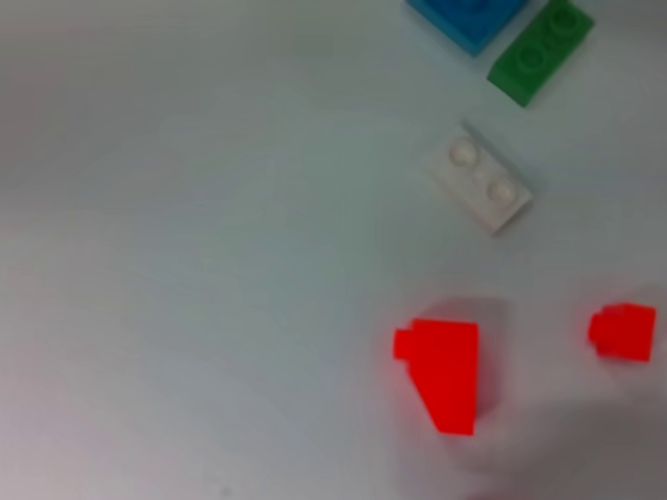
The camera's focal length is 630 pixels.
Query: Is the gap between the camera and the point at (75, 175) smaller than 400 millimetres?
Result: yes
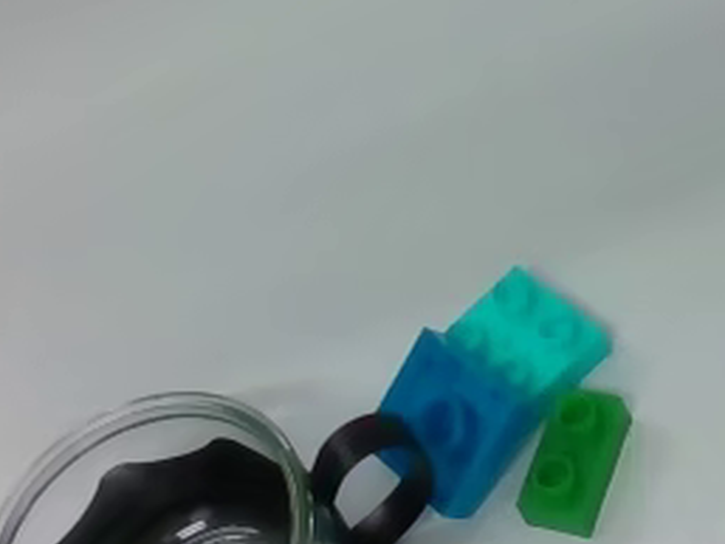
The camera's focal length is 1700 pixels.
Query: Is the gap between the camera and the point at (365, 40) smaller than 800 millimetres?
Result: yes
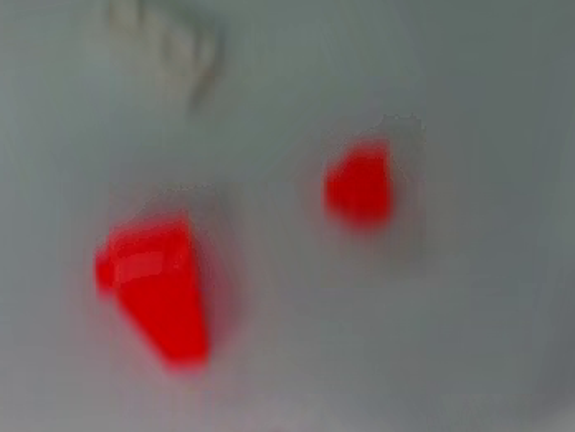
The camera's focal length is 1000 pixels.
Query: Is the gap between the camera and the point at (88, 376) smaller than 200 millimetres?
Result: no
